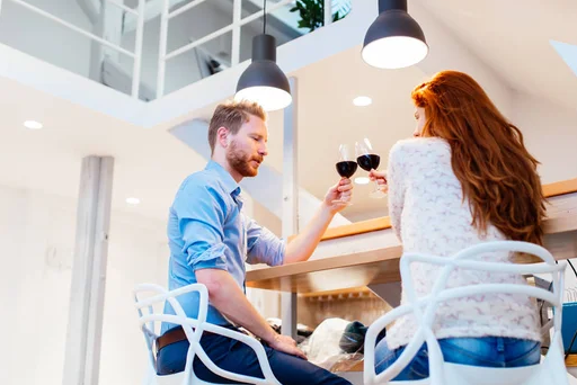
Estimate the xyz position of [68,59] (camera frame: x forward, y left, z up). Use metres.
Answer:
(5.32, 1.86, 1.13)

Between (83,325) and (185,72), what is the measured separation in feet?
9.46

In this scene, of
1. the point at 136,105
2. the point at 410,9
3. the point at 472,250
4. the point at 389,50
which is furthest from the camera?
the point at 136,105

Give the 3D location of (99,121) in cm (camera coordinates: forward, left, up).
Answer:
(423, 127, 48)

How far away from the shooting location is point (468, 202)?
1.25 metres

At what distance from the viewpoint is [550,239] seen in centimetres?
148

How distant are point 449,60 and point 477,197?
107 inches

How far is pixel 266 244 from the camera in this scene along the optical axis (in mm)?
2039

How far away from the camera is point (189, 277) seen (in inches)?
62.5

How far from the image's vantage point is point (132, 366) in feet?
20.1

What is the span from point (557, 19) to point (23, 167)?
4095mm

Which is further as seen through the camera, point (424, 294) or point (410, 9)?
point (410, 9)

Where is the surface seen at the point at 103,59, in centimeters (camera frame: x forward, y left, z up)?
(551, 162, 117)

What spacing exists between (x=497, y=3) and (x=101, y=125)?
8.69 feet

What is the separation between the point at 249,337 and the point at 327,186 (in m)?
4.58

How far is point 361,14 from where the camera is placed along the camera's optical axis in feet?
10.8

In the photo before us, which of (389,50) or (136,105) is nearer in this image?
(389,50)

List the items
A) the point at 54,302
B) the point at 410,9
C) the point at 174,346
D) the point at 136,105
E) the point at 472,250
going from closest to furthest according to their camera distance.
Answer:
the point at 472,250 → the point at 174,346 → the point at 410,9 → the point at 136,105 → the point at 54,302

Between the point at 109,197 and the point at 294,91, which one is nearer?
the point at 294,91

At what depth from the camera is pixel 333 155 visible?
5145mm

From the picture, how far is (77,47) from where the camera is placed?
5.38 meters

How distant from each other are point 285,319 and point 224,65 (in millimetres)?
4425

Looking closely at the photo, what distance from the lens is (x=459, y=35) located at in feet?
12.6
